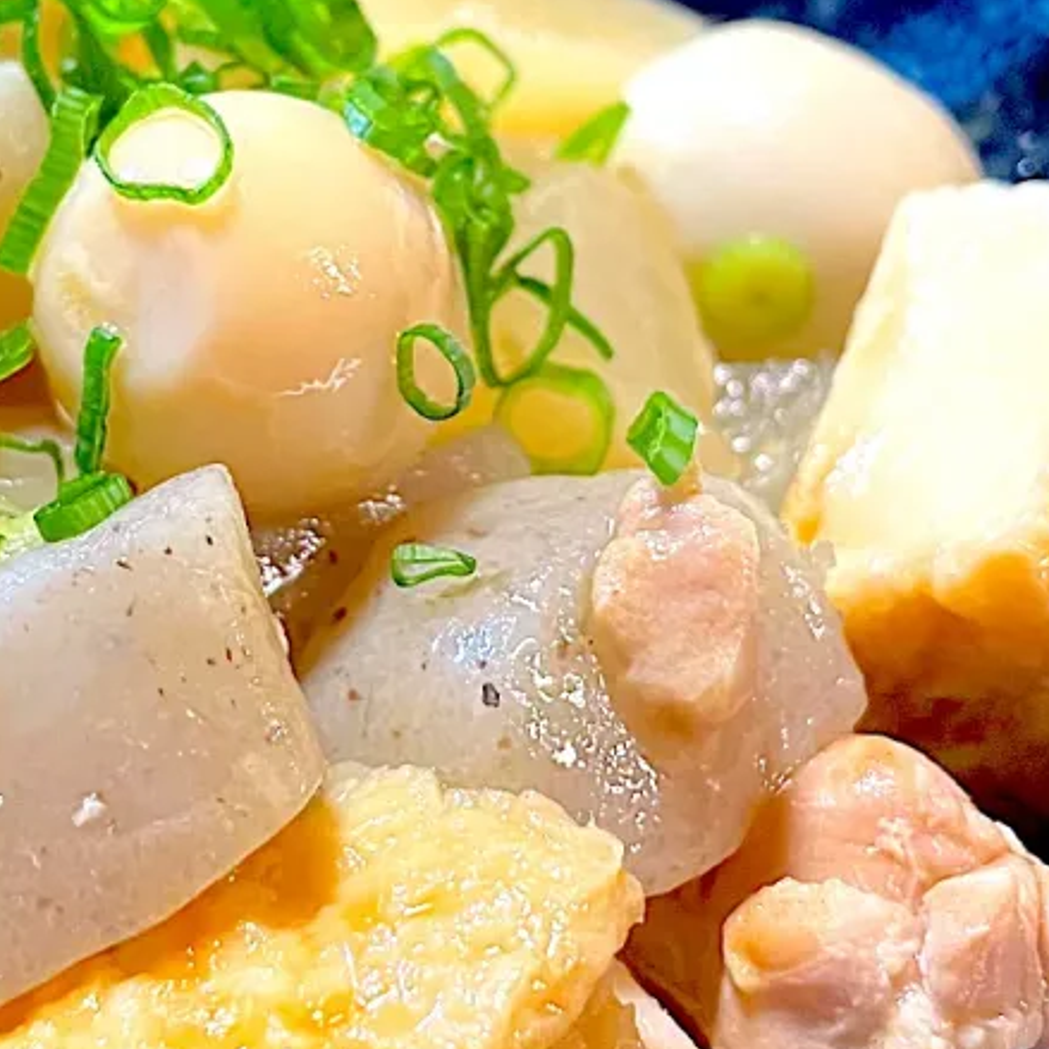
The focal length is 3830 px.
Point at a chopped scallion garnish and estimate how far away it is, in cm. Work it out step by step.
Location: (51, 178)
Endpoints: (10, 268), (84, 91)
Span in the image = sqrt((84 - 10)^2 + (268 - 91)^2) = 192 px
Physical span: about 1.1 cm
Depth = focal length * physical span / span in the image = 3830 * 1.1 / 192 = 21.9 cm
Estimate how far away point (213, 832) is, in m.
0.204
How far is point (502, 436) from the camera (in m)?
0.238
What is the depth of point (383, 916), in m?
0.204
